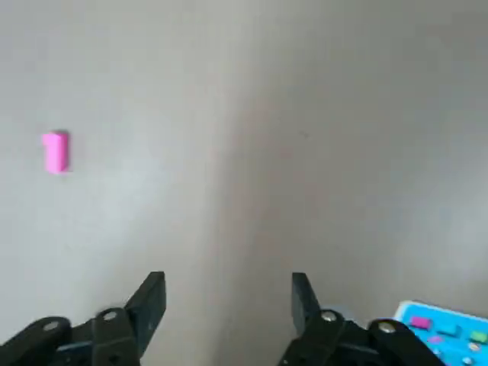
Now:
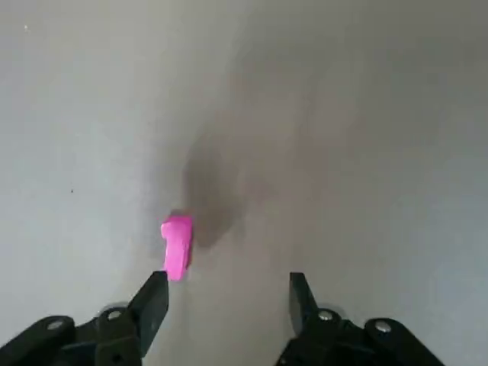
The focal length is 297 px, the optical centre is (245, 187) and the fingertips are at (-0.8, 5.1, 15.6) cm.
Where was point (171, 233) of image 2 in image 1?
[50, 141]
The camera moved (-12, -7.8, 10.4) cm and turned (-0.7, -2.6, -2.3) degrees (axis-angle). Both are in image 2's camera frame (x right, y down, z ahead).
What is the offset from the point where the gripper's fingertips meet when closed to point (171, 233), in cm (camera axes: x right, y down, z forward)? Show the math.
In image 1: (50, 141)
Lens distortion: small
With the camera's turn undone = (50, 141) rotated by (0.7, 2.6, 2.3) degrees = (70, 131)
Shift in y = 131 - 233 = -102 px
Pixels from centre = 131 - 187 = -56 px
Depth = (focal length * move down - pixels from centre * move ahead) / shift = (297 * (-7.8) - (-56) * 10.4) / (-102) = (-2316.6 - (-582.4)) / (-102) = -1734.2 / (-102) = 17.0 cm
Right of the camera = (x - centre x) * depth / focal length = (171 - 245) * 17.0 / 297 = -4.2 cm
Down from the camera = (y - centre y) * depth / focal length = (233 - 187) * 17.0 / 297 = 2.6 cm
From the fingertips = (right, down, depth) - fingertips = (-4.2, 2.6, 17.0) - (-0.8, 5.1, 15.6) = (-3.4, -2.5, 1.4) cm
Would the fingertips close on that exact spot? no
